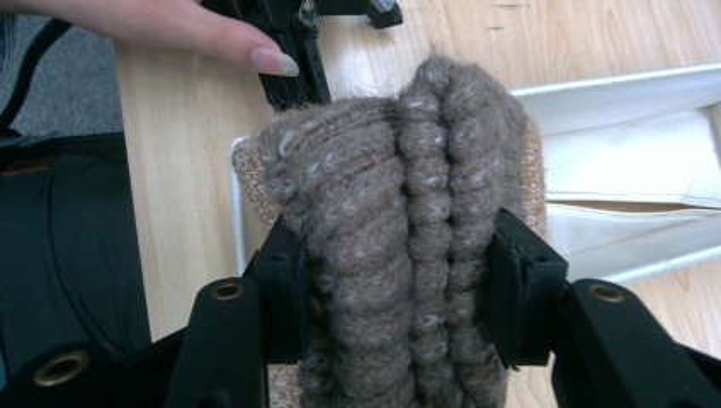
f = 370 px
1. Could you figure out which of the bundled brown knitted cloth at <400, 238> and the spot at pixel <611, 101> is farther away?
The spot at pixel <611, 101>
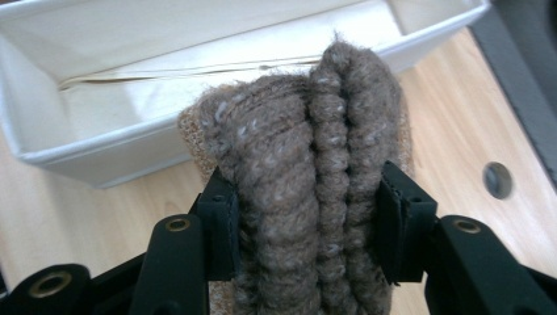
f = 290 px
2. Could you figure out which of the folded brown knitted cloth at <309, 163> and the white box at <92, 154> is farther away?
The white box
